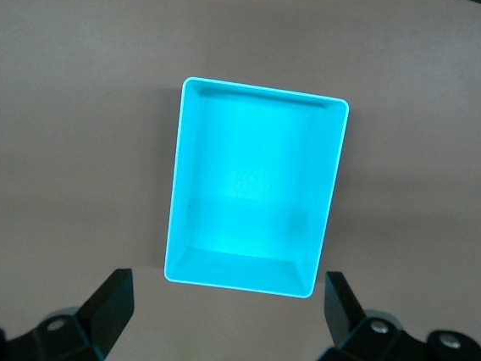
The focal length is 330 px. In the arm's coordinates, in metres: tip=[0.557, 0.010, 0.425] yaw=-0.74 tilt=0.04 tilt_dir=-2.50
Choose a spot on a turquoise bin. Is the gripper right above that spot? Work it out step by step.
Turquoise bin: pixel (260, 148)
Spot straight below the gripper: (247, 155)
Error right in the image ~ 0.024 m
Error up in the image ~ 0.011 m
Image right, in the arm's axes = (cos(yaw), sin(yaw)) = (cos(-0.74), sin(-0.74)) = (0.738, -0.674)
Image up, in the arm's axes = (-sin(yaw), cos(yaw)) = (0.674, 0.738)
Move = error right * image right + error up * image up = 0.024 * (0.738, -0.674) + 0.011 * (0.674, 0.738) = (0.025, -0.008) m
Target = tip + move = (0.557, 0.010) + (0.025, -0.008) = (0.582, 0.002) m
Length of the move = sqrt(0.025**2 + (-0.008)**2) = 0.026 m
Lined up (within 0.02 m)? 0.026 >= 0.02, so no
